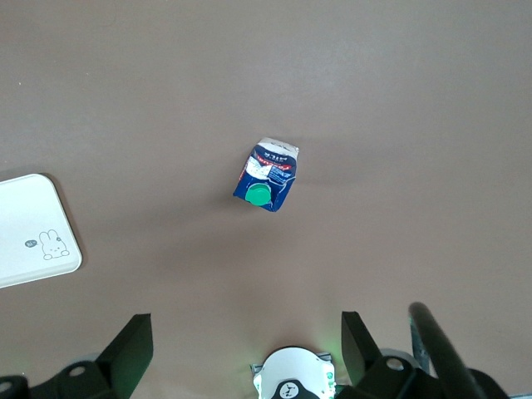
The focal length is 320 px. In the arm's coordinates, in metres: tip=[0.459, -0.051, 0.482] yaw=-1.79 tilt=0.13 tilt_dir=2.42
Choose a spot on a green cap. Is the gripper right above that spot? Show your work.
Green cap: at (259, 193)
Going straight down, the gripper lands at: (270, 195)
Offset right in the picture ~ -0.015 m
Offset up in the picture ~ 0.005 m
Picture right, in the arm's axes = (cos(yaw), sin(yaw)) = (cos(-1.79), sin(-1.79)) = (-0.217, -0.976)
Picture up, in the arm's axes = (-sin(yaw), cos(yaw)) = (0.976, -0.217)
Move = offset right * picture right + offset up * picture up = -0.015 * (-0.217, -0.976) + 0.005 * (0.976, -0.217) = (0.008, 0.014) m
New position = tip + move = (0.459, -0.051) + (0.008, 0.014) = (0.467, -0.037) m
Distance to move = sqrt(0.008**2 + 0.014**2) = 0.016 m
Lined up (within 0.02 m)? 0.016 < 0.02, so yes
